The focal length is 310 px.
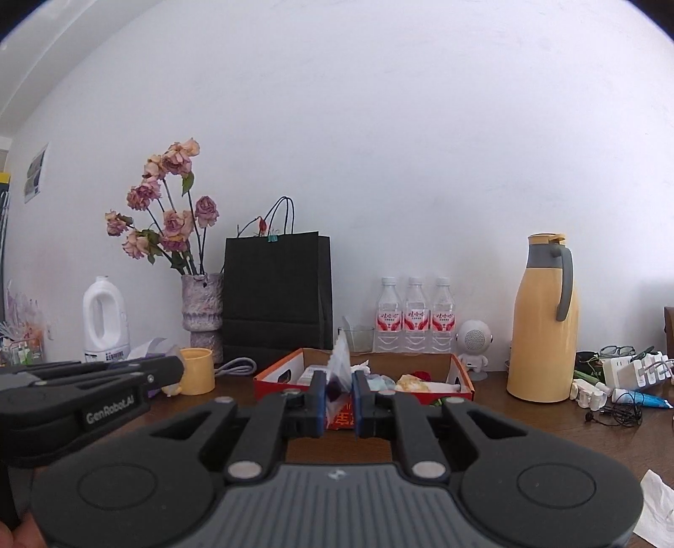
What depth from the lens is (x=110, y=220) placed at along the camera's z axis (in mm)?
683

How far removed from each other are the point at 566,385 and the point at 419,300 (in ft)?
1.247

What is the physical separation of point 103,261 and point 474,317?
132.7 cm

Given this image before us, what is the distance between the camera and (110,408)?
9.5cm

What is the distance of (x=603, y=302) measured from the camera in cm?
62.4

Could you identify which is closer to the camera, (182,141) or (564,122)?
(564,122)

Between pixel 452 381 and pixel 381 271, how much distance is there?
320mm

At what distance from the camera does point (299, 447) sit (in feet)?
1.301

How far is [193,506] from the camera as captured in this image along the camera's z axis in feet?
0.138

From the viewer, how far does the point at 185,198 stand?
0.870 m

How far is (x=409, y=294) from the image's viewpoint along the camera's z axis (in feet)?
2.350

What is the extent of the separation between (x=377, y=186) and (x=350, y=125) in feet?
0.641

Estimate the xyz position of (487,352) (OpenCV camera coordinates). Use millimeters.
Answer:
(369, 119, 713)

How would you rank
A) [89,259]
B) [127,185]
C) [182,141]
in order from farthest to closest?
[89,259] > [127,185] > [182,141]

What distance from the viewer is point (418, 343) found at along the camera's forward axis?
0.696 metres

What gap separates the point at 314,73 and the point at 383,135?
12.34 inches

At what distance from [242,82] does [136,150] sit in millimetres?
503

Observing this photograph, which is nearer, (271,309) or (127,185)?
(271,309)

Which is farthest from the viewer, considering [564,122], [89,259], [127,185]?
[89,259]

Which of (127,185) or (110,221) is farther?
(127,185)

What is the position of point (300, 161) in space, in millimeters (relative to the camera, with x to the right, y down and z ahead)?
(-105, -387, 783)

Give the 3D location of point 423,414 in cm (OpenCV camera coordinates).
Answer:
(2.4, 3.1, 8.2)

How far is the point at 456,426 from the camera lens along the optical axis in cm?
7.6
